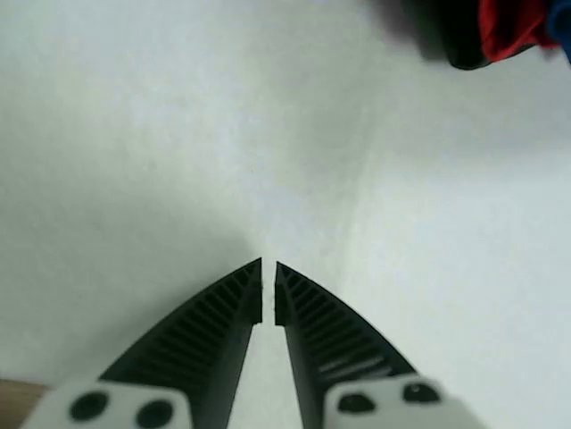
> How far is the spot at column 508, row 213 from where the picture was taken? Use centimetres.
About 15.8 centimetres.
> how far between the spot at column 200, row 177 and the spot at column 375, row 214
Use centimetres.
They're about 6.1 centimetres apart.
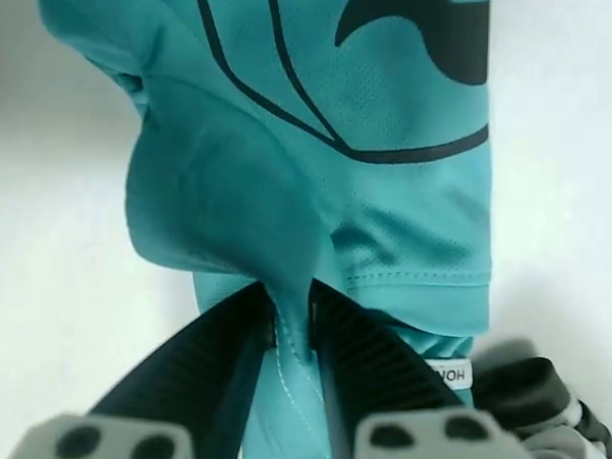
> How far is the spot at column 58, row 211 from where the picture was taken? Use centimetres.
About 16.2 centimetres.
> how far between the spot at column 505, row 185 and the spot at column 519, row 397
Use centimetres.
They're about 8.3 centimetres apart.
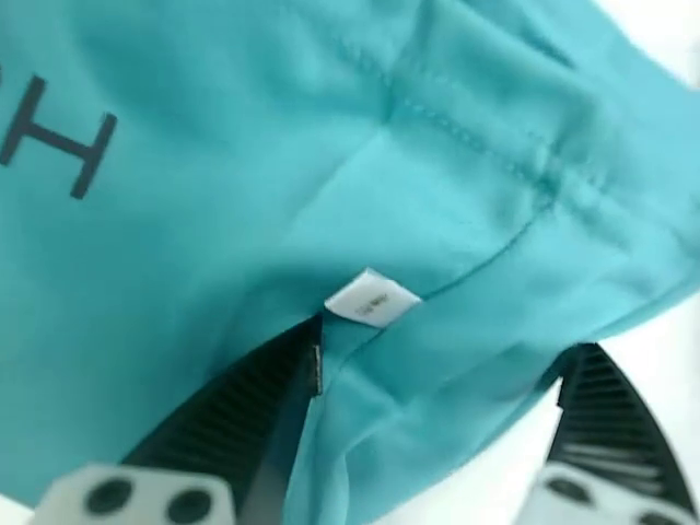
> How far is the spot at column 20, row 406 from where the picture was taken? Use centimetres.
About 12.6 centimetres.
> how far between the spot at column 257, row 466 and the spot at column 20, row 406
Use centimetres.
They're about 8.3 centimetres apart.
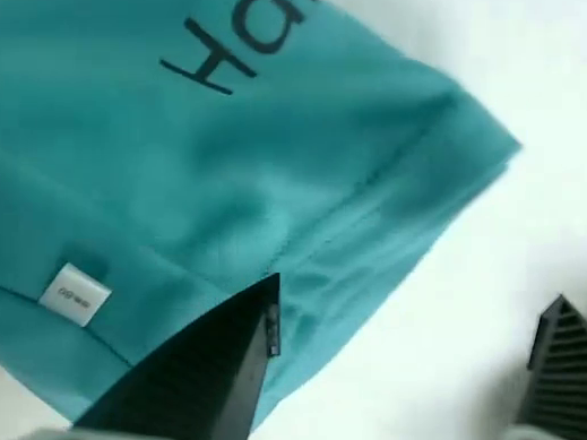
> How far is the spot at column 8, row 395 from where the picture was taken? Use centimetres.
About 17.9 centimetres.
> how far between the spot at column 87, row 7 and the spot at column 334, row 317
Use centimetres.
They're about 11.5 centimetres apart.
